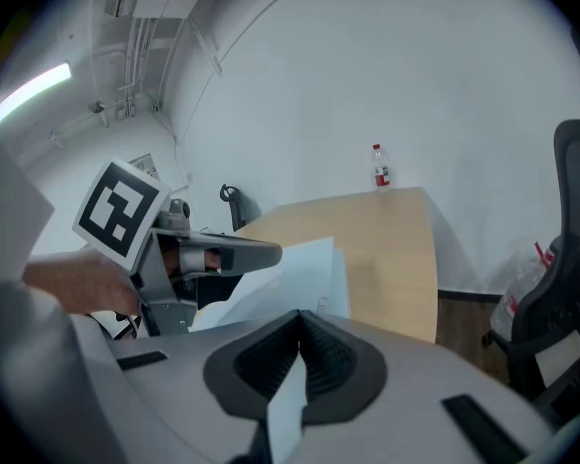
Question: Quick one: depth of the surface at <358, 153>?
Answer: Its depth is about 67.9 centimetres.

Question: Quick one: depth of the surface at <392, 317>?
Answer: Its depth is about 17.7 centimetres.

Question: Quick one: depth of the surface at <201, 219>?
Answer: Its depth is about 255.6 centimetres.

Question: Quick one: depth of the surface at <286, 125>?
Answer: Its depth is about 84.2 centimetres.

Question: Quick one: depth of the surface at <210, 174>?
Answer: Its depth is about 170.1 centimetres.

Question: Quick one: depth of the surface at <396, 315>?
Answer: Its depth is about 17.7 centimetres.

